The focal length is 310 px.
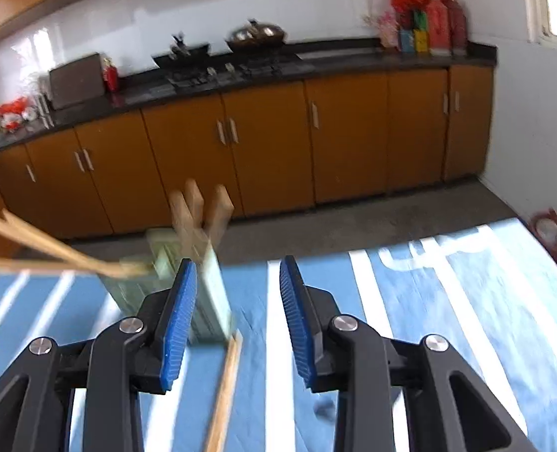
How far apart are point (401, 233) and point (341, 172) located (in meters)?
0.441

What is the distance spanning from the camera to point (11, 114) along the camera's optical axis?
1.448 meters

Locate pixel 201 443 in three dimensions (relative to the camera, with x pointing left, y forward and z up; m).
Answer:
(0.073, 0.269, -0.242)

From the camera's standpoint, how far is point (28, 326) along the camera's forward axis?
1.268 feet

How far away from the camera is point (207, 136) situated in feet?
4.464

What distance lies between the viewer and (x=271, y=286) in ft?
1.523

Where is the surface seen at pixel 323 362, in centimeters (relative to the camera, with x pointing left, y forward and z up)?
(-1.3, 7.5, -3.6)

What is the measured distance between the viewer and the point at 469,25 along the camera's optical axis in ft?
4.355

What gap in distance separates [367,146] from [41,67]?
86.36 inches

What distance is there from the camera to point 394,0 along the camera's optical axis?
4.731 feet

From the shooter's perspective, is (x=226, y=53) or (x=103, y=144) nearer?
(x=103, y=144)

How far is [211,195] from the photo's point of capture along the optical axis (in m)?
1.550

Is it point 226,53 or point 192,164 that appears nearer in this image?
point 192,164

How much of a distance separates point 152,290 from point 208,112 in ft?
3.804

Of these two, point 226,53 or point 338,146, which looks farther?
point 226,53

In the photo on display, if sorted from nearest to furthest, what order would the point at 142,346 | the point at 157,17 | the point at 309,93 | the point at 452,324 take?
1. the point at 142,346
2. the point at 452,324
3. the point at 309,93
4. the point at 157,17

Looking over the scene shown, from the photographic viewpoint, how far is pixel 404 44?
5.020ft

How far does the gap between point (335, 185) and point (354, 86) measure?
0.526 metres

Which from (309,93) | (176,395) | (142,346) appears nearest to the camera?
(142,346)

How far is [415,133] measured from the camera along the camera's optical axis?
1.466m

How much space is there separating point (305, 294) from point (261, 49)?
1.545 metres

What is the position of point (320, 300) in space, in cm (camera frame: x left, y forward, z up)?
(-1.4, 9.5, -2.3)

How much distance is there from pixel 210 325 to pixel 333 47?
1.836 metres
